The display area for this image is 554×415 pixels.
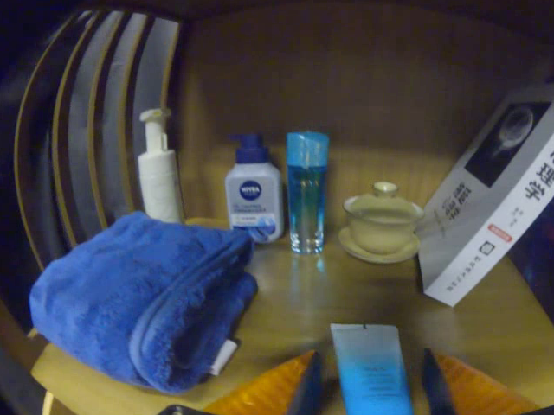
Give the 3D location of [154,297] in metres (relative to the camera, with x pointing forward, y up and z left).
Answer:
(0.149, -0.054, 0.076)

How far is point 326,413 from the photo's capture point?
0.117 metres

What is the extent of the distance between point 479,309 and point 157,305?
24.4 cm

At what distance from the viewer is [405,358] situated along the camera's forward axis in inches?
5.79

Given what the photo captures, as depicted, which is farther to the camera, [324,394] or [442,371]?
[324,394]

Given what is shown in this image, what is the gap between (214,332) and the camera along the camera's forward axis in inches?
6.54

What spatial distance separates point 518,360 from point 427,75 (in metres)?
0.350

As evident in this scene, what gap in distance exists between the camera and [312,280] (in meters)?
0.253

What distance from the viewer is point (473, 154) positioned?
0.252 m

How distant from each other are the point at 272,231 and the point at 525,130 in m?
0.280

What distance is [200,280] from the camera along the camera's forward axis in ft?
0.563

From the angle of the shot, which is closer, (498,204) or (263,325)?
(498,204)

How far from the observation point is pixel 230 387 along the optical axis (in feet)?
0.468

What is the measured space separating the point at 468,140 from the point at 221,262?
31.3cm

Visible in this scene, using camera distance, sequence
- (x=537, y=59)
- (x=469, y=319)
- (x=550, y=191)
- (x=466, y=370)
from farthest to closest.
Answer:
(x=537, y=59)
(x=469, y=319)
(x=550, y=191)
(x=466, y=370)

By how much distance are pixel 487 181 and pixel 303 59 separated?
265 millimetres

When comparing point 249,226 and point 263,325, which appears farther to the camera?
point 249,226

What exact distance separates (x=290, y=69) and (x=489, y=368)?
0.396m

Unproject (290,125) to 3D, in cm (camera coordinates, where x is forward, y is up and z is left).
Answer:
(33.8, 11.5, -1.0)

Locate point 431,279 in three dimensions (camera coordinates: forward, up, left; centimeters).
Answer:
(19.5, -6.6, -12.2)

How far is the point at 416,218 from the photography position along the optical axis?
245mm

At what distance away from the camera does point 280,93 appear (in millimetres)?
328

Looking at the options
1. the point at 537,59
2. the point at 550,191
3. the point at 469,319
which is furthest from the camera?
the point at 537,59
